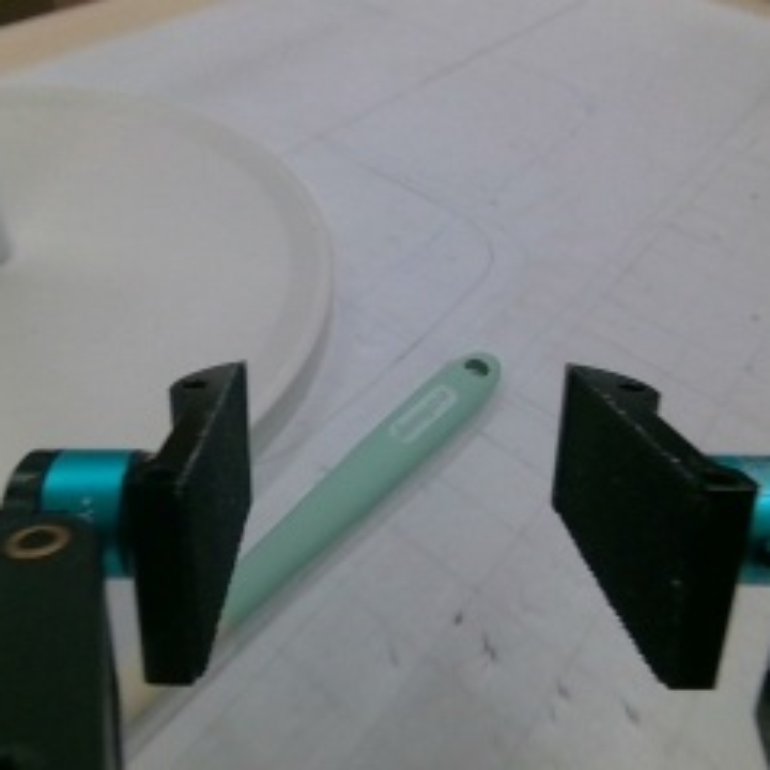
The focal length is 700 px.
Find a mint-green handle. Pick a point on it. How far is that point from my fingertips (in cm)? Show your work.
Where the fingertips would meet: pixel (396, 431), depth ~ 11.4 cm
Mint-green handle: pixel (415, 431), depth ~ 18.0 cm
Ahead = object depth - fingertip depth = 18.0 - 11.4 = 6.6 cm
Right of the fingertips ~ 1.0 cm
Down from the fingertips ~ 0.4 cm
Straight-line distance = sqrt(ahead**2 + right**2 + down**2) = sqrt(6.6**2 + 1.0**2 + 0.4**2) = 6.7 cm
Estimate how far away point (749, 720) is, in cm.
14.1
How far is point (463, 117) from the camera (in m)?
0.312
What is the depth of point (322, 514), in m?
0.165
